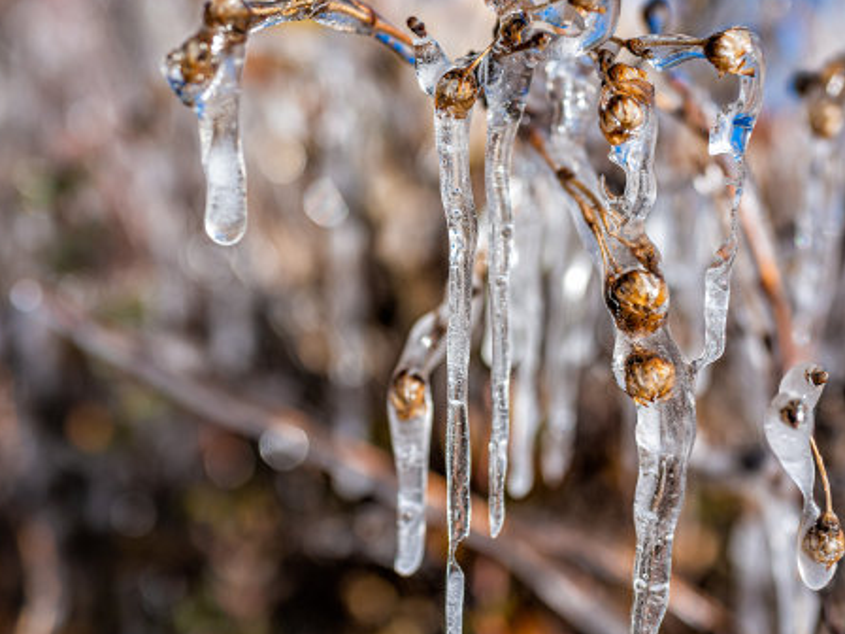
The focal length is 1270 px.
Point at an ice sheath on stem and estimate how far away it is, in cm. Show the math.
Location: (498, 208)
Opposite edges: (498, 533), (502, 57)
Size in the image = sqrt((502 - 498)^2 + (533 - 57)^2) = 476 px
Actual size ≈ 4.4 cm
Depth = focal length * actual size / size in the image = 1270 * 4.4 / 476 = 11.7 cm
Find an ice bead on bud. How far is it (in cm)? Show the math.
Location: (804, 470)
Opposite edges: (791, 368), (821, 587)
Size in the image = sqrt((821 - 791)^2 + (587 - 368)^2) = 221 px
Actual size ≈ 2.1 cm
Depth = focal length * actual size / size in the image = 1270 * 2.1 / 221 = 12.1 cm
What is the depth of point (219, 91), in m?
0.119
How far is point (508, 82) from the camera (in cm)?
11.5
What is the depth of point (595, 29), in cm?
11.4
